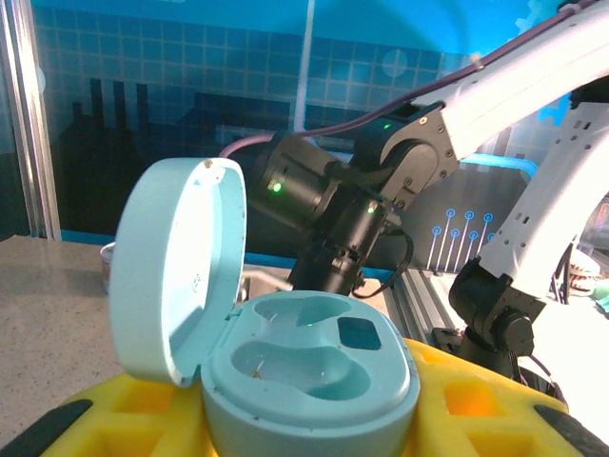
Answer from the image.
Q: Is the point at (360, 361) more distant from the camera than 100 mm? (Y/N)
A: N
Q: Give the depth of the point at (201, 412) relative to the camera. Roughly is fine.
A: 69 mm
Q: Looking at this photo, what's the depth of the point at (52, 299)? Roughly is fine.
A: 528 mm
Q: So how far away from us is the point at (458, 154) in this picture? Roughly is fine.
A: 307 mm
